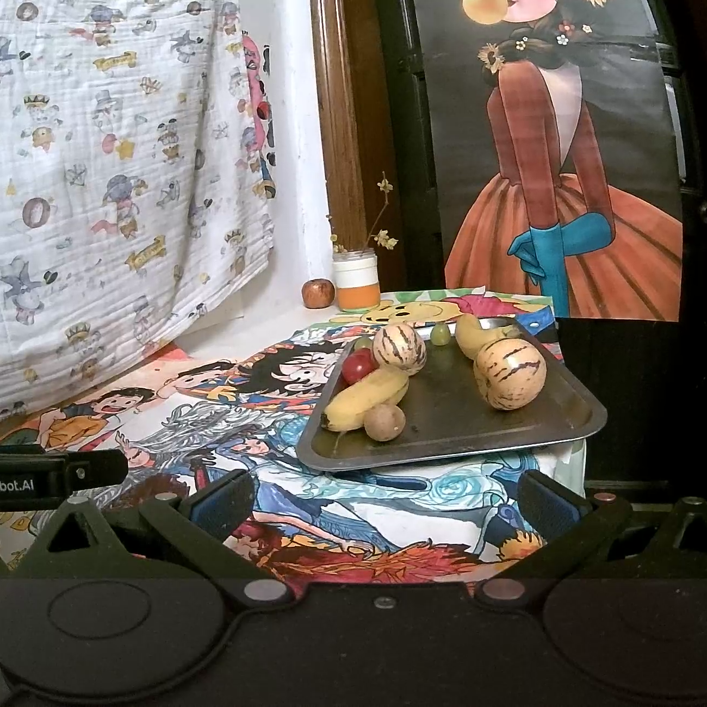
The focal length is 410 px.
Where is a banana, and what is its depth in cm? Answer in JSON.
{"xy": [385, 384], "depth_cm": 30.9}
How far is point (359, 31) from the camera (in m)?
0.681
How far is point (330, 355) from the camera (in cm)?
48.3
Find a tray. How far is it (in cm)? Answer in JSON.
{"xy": [448, 416], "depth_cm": 29.7}
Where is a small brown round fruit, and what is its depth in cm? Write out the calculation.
Location: (385, 421)
Edge pixels: (365, 430), (405, 415)
Size in pixels = sqrt((405 - 365)^2 + (430 - 415)^2) = 43 px
True size ≈ 2.8 cm
Depth = focal length * true size / size in pixels = 410 * 2.8 / 43 = 26.7 cm
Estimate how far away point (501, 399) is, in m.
0.276
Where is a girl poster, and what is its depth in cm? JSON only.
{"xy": [554, 131], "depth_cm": 74.8}
